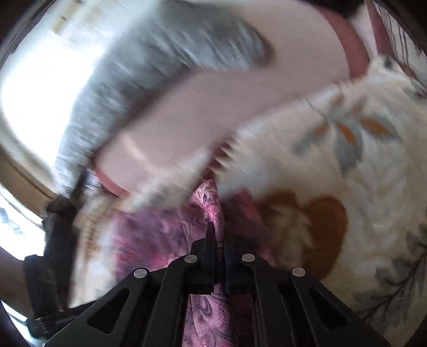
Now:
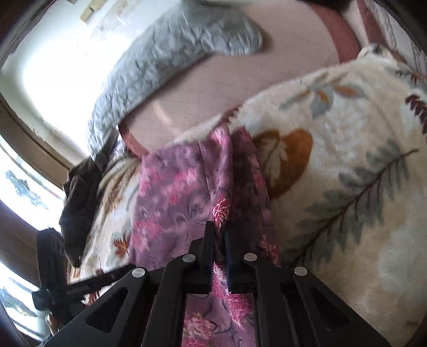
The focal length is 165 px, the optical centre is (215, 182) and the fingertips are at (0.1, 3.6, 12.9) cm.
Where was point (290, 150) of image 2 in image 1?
[315, 231]
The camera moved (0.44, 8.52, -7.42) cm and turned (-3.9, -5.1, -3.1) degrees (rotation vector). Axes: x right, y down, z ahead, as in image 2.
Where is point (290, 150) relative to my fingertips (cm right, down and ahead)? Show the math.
Match in image 1: (315, 231)
Lens distortion: too large to triangulate
Estimated depth ≈ 20.0 cm
Right of the camera ≈ 9.9 cm
Down from the camera ≈ -4.2 cm
From the fingertips = (right, down, depth) - fingertips = (9.9, -4.2, 20.0) - (0.1, 3.6, 12.9) = (9.8, -7.8, 7.1) cm
Between the fingers? no
